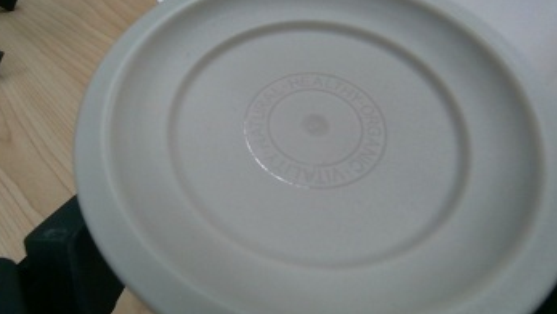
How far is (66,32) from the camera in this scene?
0.276 metres

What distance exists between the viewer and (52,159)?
19.8cm

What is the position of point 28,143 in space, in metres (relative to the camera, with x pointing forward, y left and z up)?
(0.205, 0.153, 0.008)

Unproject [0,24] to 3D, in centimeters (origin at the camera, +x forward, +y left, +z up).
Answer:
(28.3, 23.4, 11.2)

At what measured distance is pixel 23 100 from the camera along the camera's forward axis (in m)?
0.228

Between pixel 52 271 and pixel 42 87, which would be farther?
pixel 42 87

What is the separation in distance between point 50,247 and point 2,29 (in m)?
0.310

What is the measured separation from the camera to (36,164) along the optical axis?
0.196m

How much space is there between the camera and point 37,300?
0.220 feet

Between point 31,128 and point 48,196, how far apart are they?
5.8 cm

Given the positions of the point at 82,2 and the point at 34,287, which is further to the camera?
the point at 82,2

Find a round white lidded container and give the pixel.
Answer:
(318,143)

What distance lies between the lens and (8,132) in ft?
0.690

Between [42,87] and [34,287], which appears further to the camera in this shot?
[42,87]

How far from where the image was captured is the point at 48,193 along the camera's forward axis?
7.25 inches

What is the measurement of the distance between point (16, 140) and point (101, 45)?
10.0 cm

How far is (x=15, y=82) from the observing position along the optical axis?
239 millimetres

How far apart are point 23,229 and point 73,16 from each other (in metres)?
0.204
